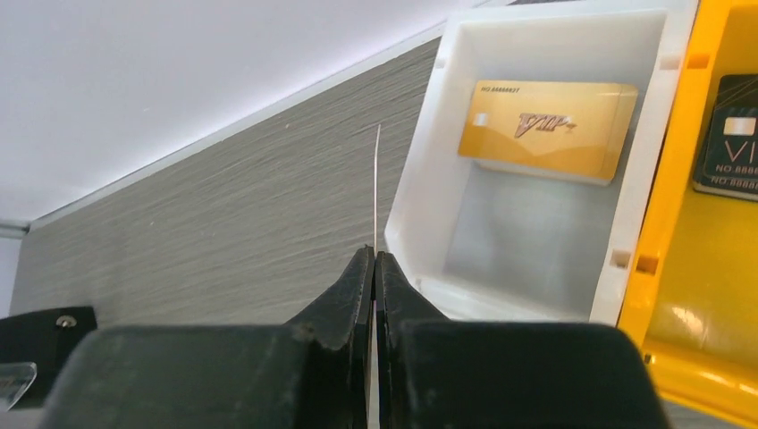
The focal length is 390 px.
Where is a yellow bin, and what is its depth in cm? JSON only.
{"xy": [706, 286], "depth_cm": 20.1}
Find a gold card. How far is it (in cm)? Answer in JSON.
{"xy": [547, 127], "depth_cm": 22.9}
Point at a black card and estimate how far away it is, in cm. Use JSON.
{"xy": [728, 147], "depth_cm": 18.8}
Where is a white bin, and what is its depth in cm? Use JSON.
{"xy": [429, 206], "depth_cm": 24.6}
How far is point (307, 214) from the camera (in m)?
0.361
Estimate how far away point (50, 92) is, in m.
0.382
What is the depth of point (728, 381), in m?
0.165
